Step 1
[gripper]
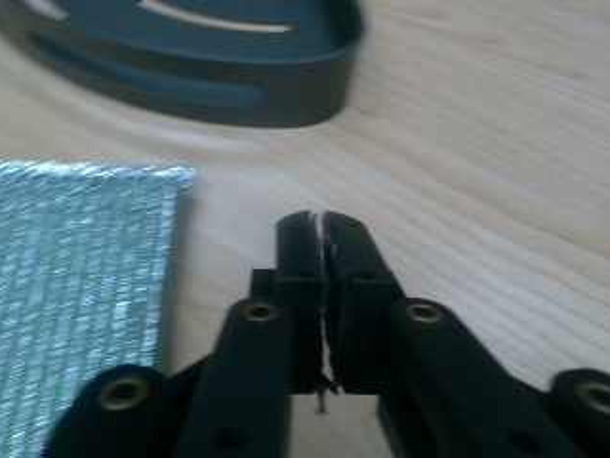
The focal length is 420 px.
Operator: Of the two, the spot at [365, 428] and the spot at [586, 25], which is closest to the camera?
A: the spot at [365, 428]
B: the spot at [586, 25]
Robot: A
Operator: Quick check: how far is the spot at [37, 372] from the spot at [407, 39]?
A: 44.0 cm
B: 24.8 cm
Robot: B
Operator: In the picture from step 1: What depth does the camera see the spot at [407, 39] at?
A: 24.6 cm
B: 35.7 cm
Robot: A
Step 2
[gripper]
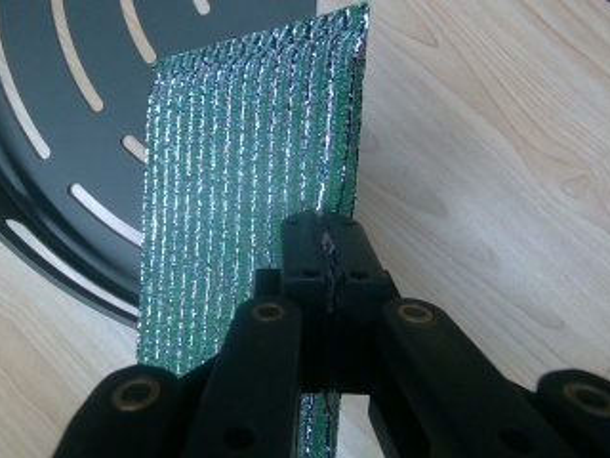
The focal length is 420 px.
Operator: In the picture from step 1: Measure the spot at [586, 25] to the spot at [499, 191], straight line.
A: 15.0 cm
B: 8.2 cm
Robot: A
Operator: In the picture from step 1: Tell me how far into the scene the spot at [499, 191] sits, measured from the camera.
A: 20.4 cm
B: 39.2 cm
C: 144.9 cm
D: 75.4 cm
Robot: A
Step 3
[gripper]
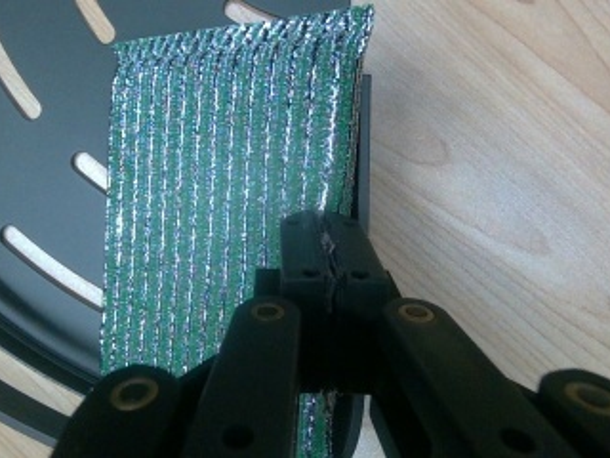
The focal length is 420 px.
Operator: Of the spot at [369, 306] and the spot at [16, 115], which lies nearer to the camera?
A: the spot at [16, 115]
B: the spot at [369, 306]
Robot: B
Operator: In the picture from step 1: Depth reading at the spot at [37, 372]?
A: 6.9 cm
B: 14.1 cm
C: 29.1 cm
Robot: B
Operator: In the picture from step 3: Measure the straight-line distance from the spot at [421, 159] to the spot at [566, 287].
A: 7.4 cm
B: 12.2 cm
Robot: A
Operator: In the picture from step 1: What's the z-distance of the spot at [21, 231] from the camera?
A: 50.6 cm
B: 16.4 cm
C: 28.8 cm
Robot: B
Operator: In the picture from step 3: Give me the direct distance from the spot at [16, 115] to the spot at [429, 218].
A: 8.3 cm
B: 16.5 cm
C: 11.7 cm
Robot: B
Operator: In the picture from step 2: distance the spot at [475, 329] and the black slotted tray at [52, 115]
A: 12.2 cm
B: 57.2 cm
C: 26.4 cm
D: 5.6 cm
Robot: C
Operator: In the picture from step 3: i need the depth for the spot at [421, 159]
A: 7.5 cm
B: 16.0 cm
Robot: B
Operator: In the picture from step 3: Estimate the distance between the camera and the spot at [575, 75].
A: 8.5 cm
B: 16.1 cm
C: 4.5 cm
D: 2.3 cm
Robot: B
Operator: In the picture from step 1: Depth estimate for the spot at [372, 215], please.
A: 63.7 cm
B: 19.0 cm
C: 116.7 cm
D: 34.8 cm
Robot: B
